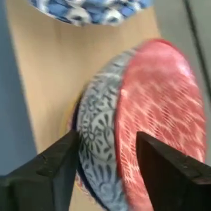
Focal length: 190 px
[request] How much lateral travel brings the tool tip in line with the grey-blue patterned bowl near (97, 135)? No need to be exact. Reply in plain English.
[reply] Approximately 7 mm left.
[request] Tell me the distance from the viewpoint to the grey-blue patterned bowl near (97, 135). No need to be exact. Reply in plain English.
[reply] It's 99 mm away.
